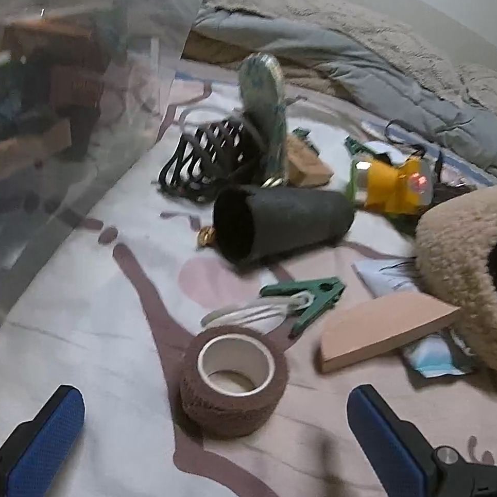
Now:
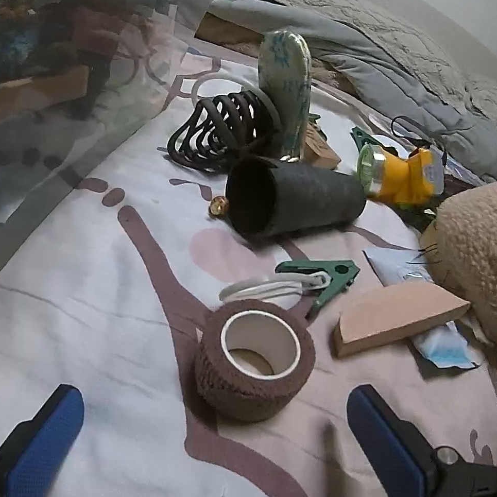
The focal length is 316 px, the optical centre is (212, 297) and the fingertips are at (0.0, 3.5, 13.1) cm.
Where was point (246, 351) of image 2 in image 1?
[228, 372]
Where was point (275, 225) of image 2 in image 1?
[258, 250]
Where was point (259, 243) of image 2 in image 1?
[246, 267]
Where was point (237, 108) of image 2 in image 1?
[220, 137]
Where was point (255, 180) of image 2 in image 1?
[235, 209]
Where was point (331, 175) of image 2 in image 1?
[313, 195]
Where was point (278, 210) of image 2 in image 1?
[258, 236]
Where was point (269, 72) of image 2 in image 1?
[249, 97]
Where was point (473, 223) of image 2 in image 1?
[449, 234]
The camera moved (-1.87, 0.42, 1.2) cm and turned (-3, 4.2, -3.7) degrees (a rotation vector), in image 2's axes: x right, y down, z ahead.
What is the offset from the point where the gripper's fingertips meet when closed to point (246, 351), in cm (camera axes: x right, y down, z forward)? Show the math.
In image 1: (228, 372)
Lens distortion: small
Corrected for the turn = (228, 372) rotated by (3, -4.2, 3.7) degrees = (200, 355)
Disparity in x = 200 - 246 = -46 px
Pixels from centre = 200 - 212 = -12 px
Depth = (focal length * move right - pixels from centre * move ahead) / disparity = (316 * (-1.87) - (-12) * 1.2) / (-46) = (-590.92 - (-14.4)) / (-46) = -576.52 / (-46) = 12.5 cm
Right of the camera = (x - centre x) * depth / focal length = (246 - 212) * 12.5 / 316 = 1.3 cm
Down from the camera = (y - centre y) * depth / focal length = (351 - 297) * 12.5 / 316 = 2.1 cm
Offset = (right, down, depth) - fingertips = (1.3, 2.1, 12.5) - (0.0, 3.5, 13.1) = (1.3, -1.4, -0.6) cm
Is that point where the fingertips would close? maybe
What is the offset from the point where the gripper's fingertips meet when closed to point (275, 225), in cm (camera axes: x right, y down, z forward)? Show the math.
In image 1: (258, 250)
Lens distortion: small
Corrected for the turn = (258, 250) rotated by (3, -4.2, 3.7) degrees = (238, 236)
Disparity in x = 238 - 275 = -37 px
Pixels from centre = 238 - 212 = 26 px
Depth = (focal length * move right - pixels from centre * move ahead) / disparity = (316 * (-1.87) - 26 * 1.2) / (-37) = (-590.92 - 31.2) / (-37) = -622.12 / (-37) = 16.8 cm
Right of the camera: about 3.5 cm
Down from the camera: about -3.9 cm
Offset = (right, down, depth) - fingertips = (3.5, -3.9, 16.8) - (0.0, 3.5, 13.1) = (3.5, -7.4, 3.7) cm
Is that point where the fingertips would close? no
